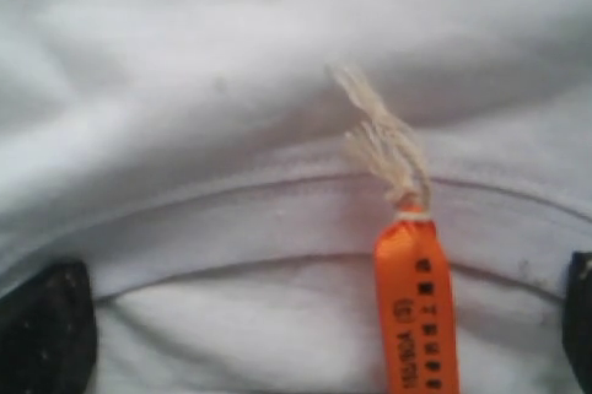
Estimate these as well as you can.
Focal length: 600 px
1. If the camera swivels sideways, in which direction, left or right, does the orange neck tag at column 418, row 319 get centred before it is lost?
right
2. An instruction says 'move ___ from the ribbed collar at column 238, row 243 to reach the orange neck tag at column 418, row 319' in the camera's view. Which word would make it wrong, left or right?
left
